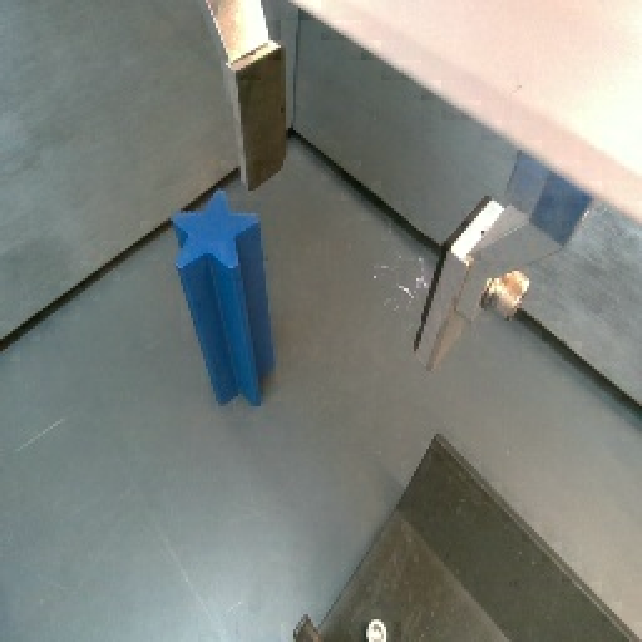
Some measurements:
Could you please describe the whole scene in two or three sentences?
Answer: A blue prism with a star-shaped top stands upright on a scuffed grey surface, with grey panels rising behind it. Metal gripper fingers reach in from the top and right of the view. A dark, angled part with a small round fastener sits at the bottom.
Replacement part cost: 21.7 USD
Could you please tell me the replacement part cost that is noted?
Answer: 21.7 USD
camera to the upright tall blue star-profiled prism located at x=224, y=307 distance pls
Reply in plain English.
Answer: Measured from the camera, the upright tall blue star-profiled prism located at x=224, y=307 is 20 cm away.
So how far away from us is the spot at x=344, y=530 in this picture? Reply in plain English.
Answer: In camera coordinates, the spot at x=344, y=530 has a depth of 22 cm.
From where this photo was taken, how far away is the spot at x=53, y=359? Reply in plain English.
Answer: Along the camera's viewing axis, the spot at x=53, y=359 is 27 cm out.
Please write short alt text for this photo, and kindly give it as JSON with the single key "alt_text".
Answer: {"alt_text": "Gripper camera view of a blue star-shaped prism standing on a grey surface between metal fingers"}
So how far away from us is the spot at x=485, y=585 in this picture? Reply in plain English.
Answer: The spot at x=485, y=585 sits 20 cm from the camera.
